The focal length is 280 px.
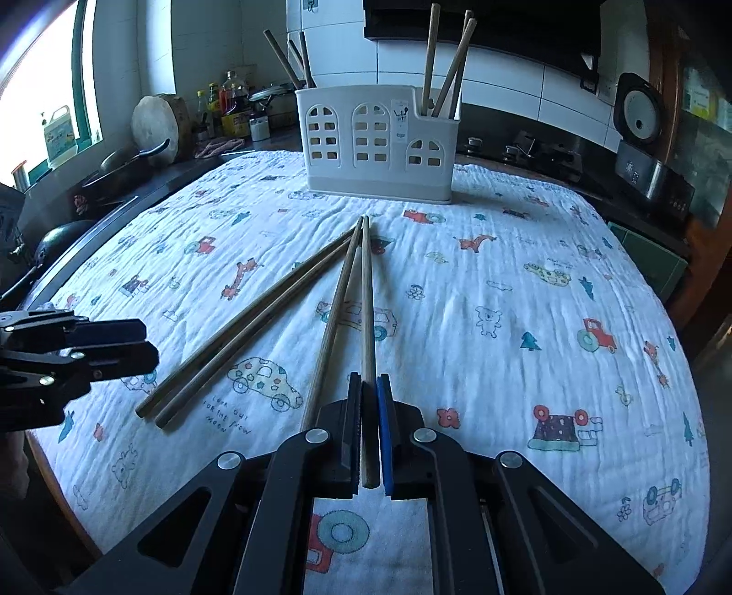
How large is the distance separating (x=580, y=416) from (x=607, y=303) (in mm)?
136

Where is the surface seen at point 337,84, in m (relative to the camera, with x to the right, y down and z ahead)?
(-0.115, -0.949, 0.891)

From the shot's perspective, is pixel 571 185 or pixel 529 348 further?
pixel 571 185

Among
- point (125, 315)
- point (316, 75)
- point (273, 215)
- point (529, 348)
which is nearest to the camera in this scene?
point (529, 348)

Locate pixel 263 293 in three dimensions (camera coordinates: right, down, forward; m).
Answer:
(-0.077, -0.014, 0.204)

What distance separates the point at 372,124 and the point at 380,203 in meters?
0.096

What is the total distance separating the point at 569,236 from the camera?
0.907ft

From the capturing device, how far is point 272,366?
0.157 meters

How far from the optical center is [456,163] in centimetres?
45.3

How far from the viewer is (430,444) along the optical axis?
0.246 ft

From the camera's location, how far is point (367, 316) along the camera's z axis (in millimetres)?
165

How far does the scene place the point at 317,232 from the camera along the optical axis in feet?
0.862

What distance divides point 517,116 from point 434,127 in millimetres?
908

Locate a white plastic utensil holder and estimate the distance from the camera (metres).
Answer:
(380, 141), 0.276 metres

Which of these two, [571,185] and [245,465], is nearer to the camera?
[245,465]

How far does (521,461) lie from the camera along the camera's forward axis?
0.205ft

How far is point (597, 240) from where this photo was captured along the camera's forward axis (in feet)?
0.926

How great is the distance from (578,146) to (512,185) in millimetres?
828
